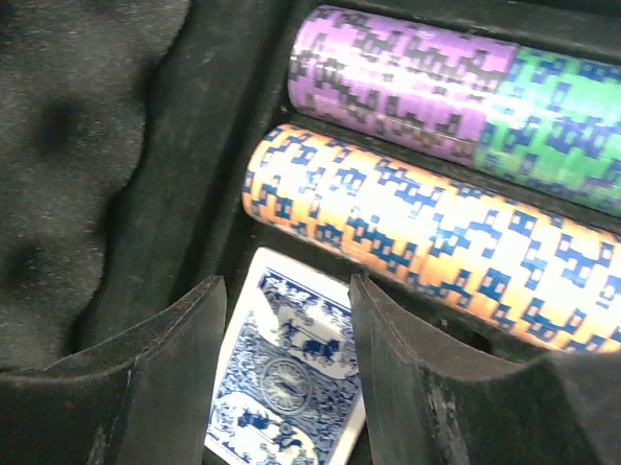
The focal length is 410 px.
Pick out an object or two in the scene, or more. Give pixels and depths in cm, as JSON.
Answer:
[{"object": "blue card deck", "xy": [293, 387], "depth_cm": 15.9}]

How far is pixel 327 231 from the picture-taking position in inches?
5.44

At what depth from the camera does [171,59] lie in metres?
0.14

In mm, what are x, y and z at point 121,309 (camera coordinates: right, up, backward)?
(-71, -29, -153)

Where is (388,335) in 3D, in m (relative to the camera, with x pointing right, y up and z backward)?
(0.017, -0.022, -0.089)

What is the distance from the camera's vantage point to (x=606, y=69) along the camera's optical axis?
11.1cm

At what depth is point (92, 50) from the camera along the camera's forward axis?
0.417 feet

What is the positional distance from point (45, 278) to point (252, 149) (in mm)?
87

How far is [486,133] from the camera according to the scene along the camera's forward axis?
0.12 meters

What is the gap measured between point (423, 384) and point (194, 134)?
11.5 centimetres

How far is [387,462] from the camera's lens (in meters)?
0.09

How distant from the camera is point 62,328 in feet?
0.50

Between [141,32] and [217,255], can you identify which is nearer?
[141,32]

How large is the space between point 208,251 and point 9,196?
6.6 centimetres

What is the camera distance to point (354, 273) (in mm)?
152

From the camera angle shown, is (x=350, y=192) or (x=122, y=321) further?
(x=122, y=321)

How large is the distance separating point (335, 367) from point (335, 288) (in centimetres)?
2.9

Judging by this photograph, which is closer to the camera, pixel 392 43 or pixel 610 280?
pixel 610 280
